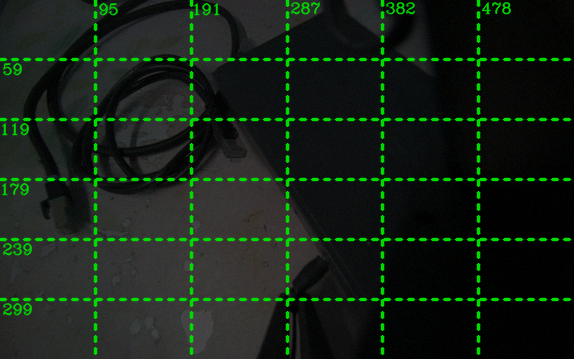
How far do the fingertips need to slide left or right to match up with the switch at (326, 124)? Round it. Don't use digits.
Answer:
Right: two centimetres.
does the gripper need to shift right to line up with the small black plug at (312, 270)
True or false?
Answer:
True.
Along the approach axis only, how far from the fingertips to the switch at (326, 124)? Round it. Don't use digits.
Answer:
Six centimetres.
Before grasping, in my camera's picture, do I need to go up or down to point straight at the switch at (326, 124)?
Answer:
Up.
